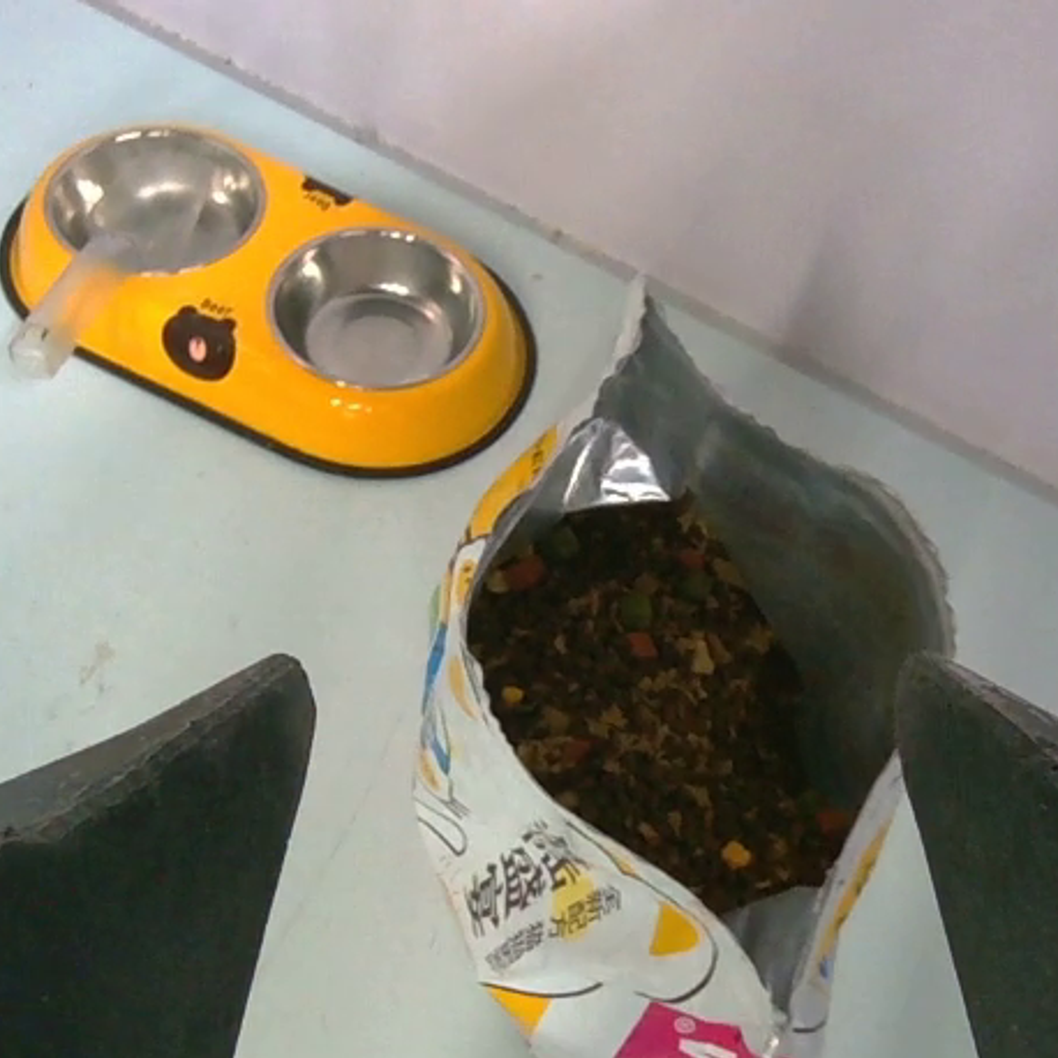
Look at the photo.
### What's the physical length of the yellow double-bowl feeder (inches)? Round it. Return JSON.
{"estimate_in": 14}

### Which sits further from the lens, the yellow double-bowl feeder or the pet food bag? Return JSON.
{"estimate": "yellow double-bowl feeder"}

